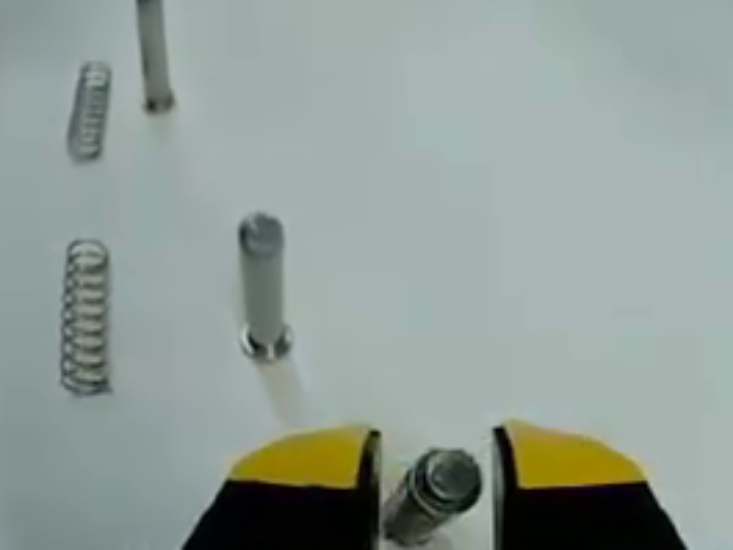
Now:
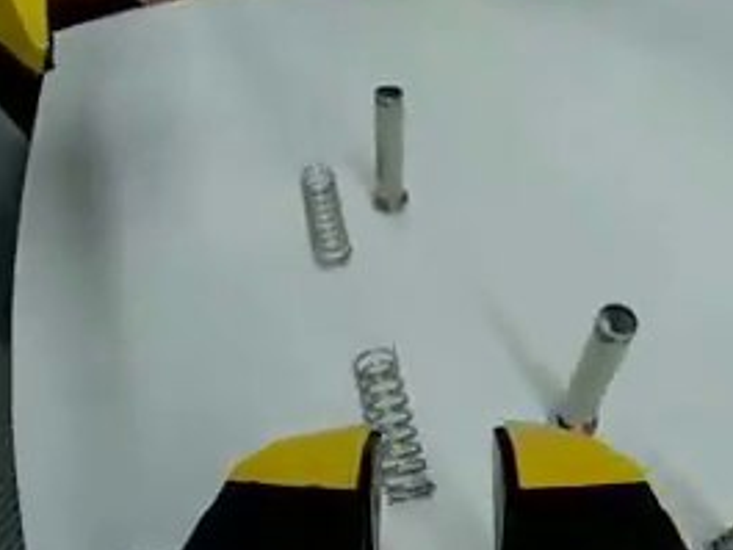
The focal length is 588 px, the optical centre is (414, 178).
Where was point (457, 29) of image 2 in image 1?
out of view
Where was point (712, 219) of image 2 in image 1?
[497, 151]
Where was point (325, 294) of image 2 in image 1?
[80, 190]
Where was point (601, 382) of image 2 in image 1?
[265, 295]
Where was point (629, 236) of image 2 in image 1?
[393, 156]
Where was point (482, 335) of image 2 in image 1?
[203, 238]
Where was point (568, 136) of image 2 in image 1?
[366, 52]
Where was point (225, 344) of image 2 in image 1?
out of view
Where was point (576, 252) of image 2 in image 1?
[329, 166]
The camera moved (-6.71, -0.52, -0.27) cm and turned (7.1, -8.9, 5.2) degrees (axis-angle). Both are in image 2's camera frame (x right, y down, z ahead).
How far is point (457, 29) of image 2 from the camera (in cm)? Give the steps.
Match in image 1: out of view, so can't triangulate
Depth by eye ≈ 43.2 cm
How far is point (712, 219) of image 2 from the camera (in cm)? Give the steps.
Match in image 1: (497, 151)
Lens distortion: too large to triangulate
Depth by eye ≈ 26.3 cm
